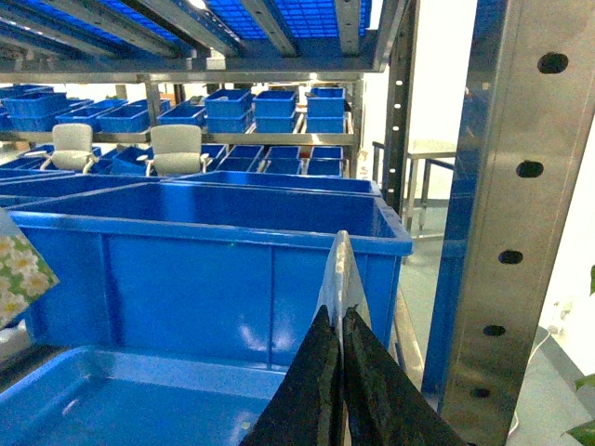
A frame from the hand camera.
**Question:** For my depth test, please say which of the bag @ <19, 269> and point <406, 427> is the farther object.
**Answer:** The bag @ <19, 269> is the farther one.

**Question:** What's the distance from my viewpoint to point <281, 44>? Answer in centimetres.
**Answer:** Looks like 80.7 cm.

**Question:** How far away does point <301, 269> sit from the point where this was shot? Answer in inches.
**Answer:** Roughly 15.4 in.

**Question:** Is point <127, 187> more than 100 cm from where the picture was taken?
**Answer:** No.

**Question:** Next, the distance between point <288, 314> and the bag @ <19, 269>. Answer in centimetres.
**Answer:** Best guess: 24.9 cm.

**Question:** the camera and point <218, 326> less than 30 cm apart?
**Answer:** No.

